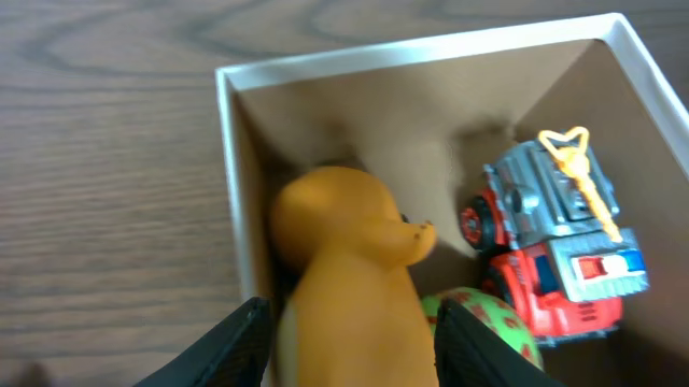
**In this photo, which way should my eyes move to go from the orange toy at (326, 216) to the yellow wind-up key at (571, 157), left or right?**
Right.

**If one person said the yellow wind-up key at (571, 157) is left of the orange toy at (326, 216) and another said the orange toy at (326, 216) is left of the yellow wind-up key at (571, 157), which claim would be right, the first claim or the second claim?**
The second claim.

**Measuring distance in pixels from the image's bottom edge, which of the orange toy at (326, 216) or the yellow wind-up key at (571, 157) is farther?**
The yellow wind-up key.

